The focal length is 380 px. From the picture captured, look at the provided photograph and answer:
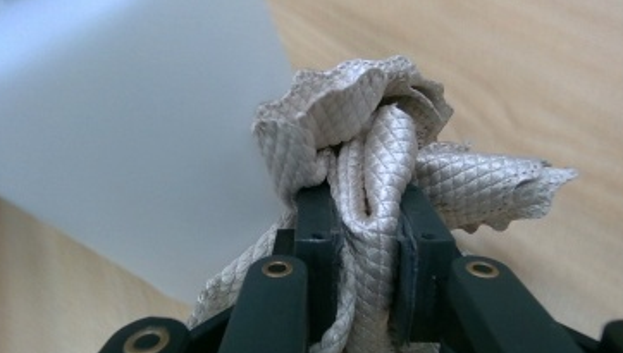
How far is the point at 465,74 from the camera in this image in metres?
0.193

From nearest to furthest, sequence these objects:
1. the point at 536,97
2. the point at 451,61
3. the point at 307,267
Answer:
1. the point at 307,267
2. the point at 536,97
3. the point at 451,61

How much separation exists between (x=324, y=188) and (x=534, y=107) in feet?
0.421

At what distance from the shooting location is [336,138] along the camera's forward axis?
9.5 centimetres

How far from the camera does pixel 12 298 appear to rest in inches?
7.52

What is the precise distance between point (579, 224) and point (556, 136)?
43mm

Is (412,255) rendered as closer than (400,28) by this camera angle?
Yes

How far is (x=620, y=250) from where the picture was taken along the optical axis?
0.406 ft

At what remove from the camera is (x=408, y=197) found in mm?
89

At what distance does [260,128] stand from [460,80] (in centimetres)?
14.2

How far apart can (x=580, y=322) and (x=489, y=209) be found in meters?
0.060

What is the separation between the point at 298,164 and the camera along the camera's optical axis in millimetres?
91

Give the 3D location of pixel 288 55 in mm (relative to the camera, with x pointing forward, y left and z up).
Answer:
(247, 15, 79)

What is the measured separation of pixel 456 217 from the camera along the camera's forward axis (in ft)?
0.329

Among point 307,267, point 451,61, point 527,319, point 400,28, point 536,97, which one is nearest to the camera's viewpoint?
point 527,319

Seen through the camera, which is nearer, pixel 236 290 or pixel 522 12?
pixel 236 290

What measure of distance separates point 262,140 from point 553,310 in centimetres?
11.0

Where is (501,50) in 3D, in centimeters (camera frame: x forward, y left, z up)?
(19.6, -10.1, 6.7)

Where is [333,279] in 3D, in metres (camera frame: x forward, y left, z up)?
(0.076, -0.004, -0.021)

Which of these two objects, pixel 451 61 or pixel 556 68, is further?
pixel 451 61

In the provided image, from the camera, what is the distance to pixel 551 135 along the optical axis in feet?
0.517

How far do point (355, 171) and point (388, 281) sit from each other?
2.8 cm

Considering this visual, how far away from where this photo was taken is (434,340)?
7.6 cm
